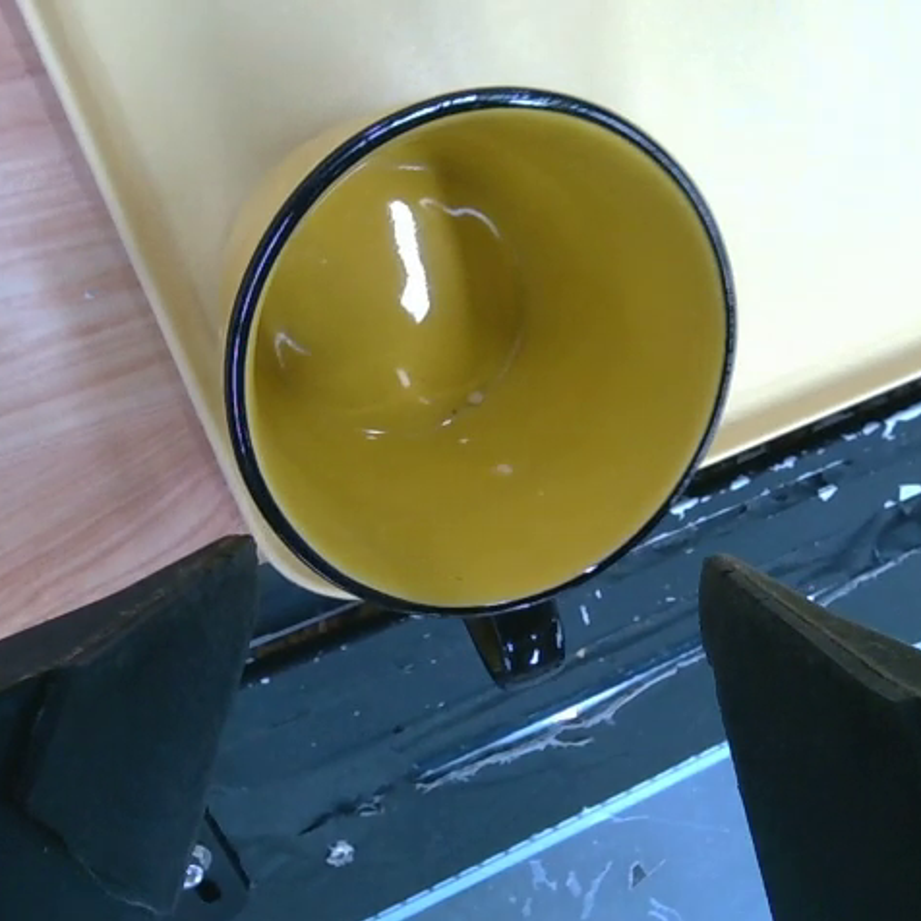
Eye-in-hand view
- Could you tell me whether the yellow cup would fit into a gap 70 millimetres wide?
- no
